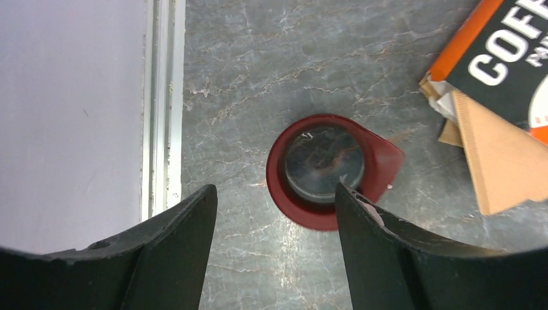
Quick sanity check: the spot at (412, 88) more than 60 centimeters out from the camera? no
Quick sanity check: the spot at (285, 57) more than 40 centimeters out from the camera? no
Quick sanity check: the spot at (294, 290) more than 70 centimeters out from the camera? no
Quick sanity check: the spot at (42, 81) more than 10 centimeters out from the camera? yes
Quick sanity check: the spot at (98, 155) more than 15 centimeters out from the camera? yes
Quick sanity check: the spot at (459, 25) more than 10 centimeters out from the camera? yes
